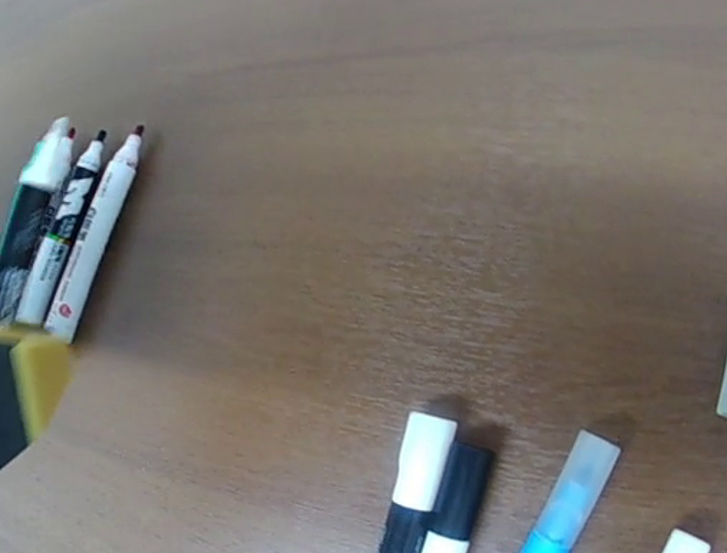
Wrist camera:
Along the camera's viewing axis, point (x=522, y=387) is 20.0 centimeters out.
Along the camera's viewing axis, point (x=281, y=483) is 22.6 centimeters out.
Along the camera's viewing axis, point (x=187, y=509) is 23.9 centimeters out.
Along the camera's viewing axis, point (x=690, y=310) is 18.3 centimeters out.
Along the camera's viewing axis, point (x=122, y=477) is 25.8 centimeters out.
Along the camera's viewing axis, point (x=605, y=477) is 17.3 centimeters out.
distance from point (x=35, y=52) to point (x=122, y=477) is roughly 35.4 centimeters
